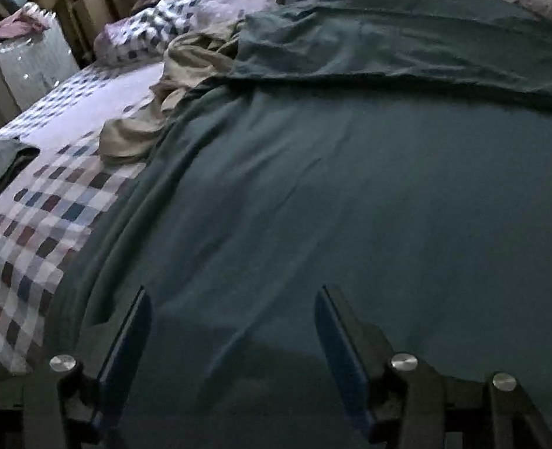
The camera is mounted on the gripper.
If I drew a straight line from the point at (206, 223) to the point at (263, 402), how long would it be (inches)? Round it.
6 inches.
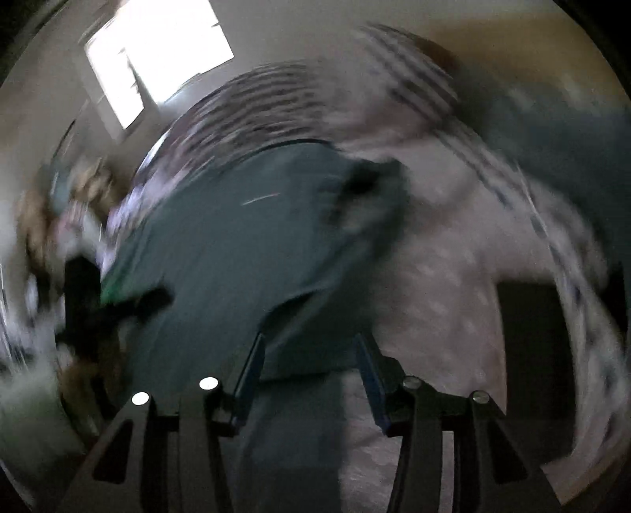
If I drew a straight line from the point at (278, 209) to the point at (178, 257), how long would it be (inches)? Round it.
8 inches.
